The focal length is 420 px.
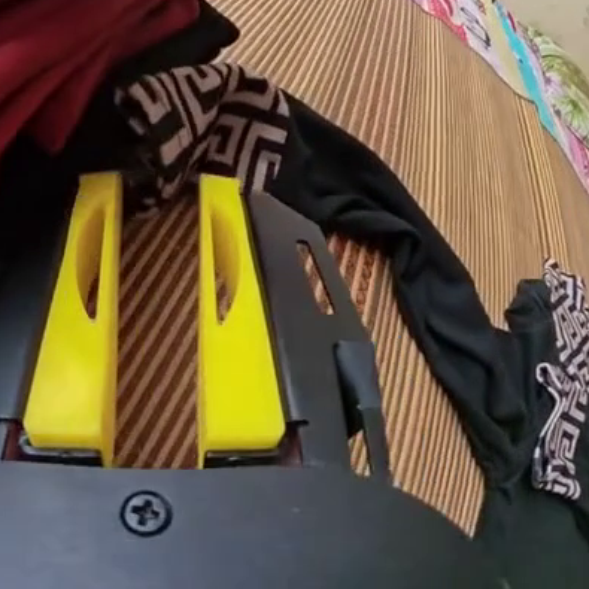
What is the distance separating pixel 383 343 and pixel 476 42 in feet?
2.79

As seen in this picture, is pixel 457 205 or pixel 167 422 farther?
pixel 457 205

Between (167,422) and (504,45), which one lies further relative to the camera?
(504,45)

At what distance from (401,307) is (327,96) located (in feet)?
0.74

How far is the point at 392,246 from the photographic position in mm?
362

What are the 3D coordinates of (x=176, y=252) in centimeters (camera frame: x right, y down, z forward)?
(-7.4, -2.5, 25.9)

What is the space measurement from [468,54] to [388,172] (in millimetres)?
617

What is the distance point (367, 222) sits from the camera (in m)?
0.33

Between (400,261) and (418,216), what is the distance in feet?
0.13

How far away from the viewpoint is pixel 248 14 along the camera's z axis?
1.307ft

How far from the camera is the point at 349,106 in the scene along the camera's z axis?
0.43m

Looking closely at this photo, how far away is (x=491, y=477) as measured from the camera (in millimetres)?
349

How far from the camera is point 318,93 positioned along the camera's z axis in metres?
0.41

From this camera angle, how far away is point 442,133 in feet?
1.72

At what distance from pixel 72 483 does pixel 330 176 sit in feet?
1.02

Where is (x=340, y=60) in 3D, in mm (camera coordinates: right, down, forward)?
(68, -271, 458)

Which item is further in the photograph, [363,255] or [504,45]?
[504,45]

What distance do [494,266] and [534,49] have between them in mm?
1240

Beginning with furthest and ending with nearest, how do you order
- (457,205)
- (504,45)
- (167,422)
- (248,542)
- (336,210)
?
(504,45), (457,205), (336,210), (167,422), (248,542)

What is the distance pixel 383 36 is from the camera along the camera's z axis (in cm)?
55.6

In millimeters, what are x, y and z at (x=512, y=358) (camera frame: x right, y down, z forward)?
(202, 66, 380)

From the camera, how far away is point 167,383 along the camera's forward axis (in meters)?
0.23

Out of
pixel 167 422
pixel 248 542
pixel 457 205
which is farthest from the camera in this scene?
pixel 457 205
